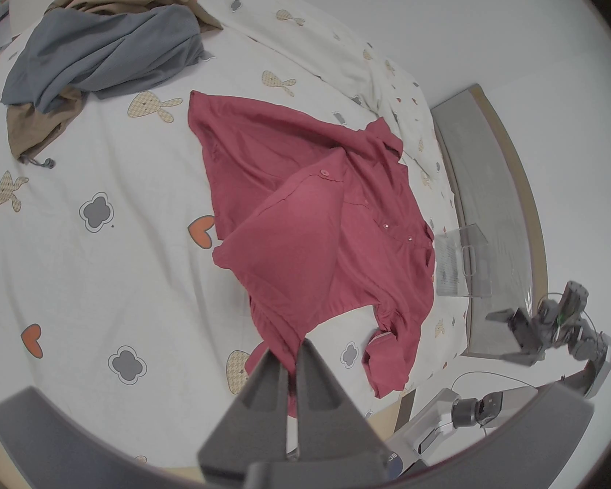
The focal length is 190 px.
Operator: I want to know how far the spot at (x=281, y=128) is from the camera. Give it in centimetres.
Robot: 28.7 cm, roughly.
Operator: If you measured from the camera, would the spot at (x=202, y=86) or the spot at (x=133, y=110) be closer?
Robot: The spot at (x=133, y=110), by the look of it.
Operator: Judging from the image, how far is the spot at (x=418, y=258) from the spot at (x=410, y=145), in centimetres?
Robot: Somewhere around 39.1 cm.
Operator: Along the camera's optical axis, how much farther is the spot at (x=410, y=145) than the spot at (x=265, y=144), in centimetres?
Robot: Close to 27.1 cm.
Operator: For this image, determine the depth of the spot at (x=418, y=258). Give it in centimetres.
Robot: The depth is 43.1 cm.
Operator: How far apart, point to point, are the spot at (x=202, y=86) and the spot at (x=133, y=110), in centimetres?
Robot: Approximately 12.4 cm.
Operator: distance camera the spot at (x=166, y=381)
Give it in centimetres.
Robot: The depth is 15.9 cm.
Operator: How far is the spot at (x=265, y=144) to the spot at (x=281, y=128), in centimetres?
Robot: Looks like 4.5 cm.
